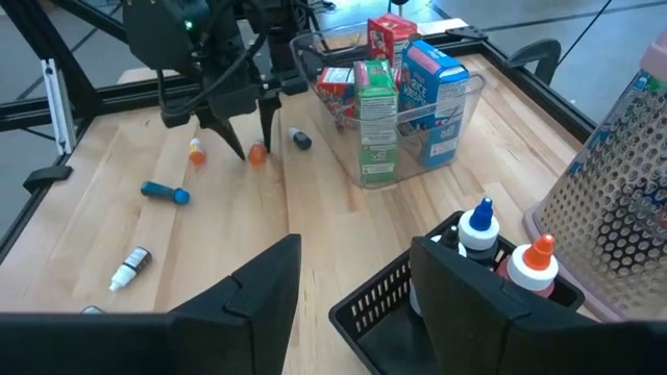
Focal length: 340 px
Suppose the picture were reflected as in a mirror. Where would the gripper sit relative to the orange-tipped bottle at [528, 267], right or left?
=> right
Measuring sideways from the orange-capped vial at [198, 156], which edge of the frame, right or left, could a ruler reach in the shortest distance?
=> left
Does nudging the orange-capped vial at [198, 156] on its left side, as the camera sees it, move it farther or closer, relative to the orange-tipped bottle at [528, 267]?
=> closer
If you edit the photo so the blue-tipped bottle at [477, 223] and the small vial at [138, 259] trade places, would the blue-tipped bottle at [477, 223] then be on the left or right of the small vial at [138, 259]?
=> left
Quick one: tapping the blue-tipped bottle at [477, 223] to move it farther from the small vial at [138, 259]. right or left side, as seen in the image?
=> left
